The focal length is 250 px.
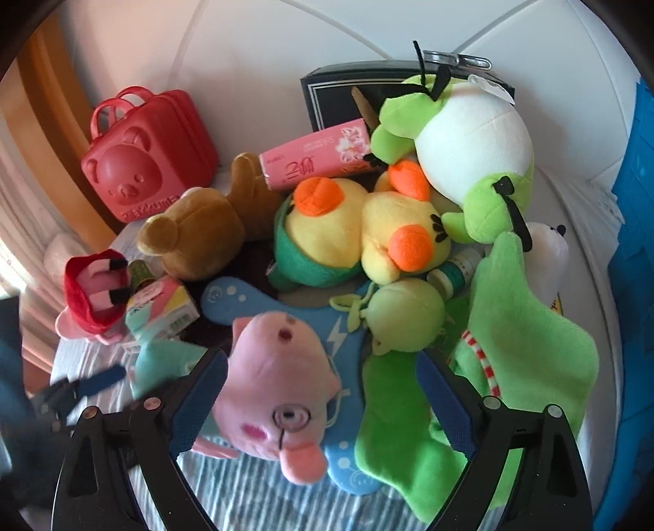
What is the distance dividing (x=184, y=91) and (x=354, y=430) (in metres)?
0.570

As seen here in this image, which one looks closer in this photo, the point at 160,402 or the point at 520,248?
the point at 160,402

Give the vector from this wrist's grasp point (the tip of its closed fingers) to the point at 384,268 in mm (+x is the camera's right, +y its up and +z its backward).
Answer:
(47, 44, -62)

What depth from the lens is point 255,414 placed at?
13.0 centimetres

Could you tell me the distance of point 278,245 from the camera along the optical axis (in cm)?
23.2

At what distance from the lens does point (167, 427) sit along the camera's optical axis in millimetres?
57

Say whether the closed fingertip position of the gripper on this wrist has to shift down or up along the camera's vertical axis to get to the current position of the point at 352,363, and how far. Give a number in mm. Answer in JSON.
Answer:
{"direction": "down", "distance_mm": 35}

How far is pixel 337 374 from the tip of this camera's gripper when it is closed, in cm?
8.3

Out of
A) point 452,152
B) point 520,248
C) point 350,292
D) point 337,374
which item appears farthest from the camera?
point 350,292

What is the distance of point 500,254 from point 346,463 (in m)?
0.179

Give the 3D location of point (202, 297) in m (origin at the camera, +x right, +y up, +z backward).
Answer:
(-0.127, -0.020, -0.248)

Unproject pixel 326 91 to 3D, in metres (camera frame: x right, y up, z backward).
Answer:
(0.005, 0.227, -0.245)

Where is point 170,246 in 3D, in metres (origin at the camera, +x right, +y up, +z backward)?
(-0.138, 0.029, -0.199)

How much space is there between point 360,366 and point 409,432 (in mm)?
71

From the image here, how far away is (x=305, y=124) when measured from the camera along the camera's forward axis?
39.5 cm

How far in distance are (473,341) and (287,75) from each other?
45.1 cm

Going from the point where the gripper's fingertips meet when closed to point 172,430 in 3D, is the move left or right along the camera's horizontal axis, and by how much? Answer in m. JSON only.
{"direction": "left", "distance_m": 0.047}

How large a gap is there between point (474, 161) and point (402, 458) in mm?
207

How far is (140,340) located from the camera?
18.6cm

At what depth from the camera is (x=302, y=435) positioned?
0.425 feet

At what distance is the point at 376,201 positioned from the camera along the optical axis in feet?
0.678

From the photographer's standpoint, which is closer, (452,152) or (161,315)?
(452,152)

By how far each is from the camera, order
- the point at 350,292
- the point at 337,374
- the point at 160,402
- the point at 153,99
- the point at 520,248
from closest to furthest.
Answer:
1. the point at 160,402
2. the point at 520,248
3. the point at 337,374
4. the point at 350,292
5. the point at 153,99

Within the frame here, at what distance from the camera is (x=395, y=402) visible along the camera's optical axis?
0.175 m

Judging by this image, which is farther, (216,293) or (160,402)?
(216,293)

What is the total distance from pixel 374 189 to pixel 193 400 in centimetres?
22.6

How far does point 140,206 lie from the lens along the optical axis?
407 mm
